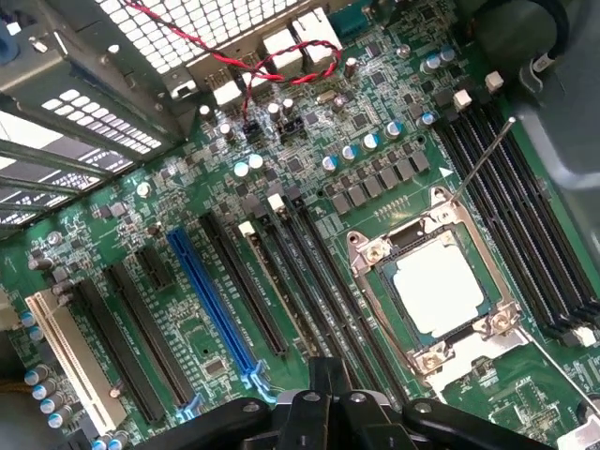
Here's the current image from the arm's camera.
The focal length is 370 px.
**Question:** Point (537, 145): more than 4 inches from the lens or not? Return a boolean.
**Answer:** True

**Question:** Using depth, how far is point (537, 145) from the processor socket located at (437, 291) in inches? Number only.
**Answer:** 4.2

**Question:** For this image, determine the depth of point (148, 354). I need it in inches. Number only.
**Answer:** 8.1

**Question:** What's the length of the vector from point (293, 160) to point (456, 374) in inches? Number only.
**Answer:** 6.0

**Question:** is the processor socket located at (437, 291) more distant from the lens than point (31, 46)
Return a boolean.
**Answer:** True

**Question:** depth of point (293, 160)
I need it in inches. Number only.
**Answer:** 8.4

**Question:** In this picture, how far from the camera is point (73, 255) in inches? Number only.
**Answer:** 8.4

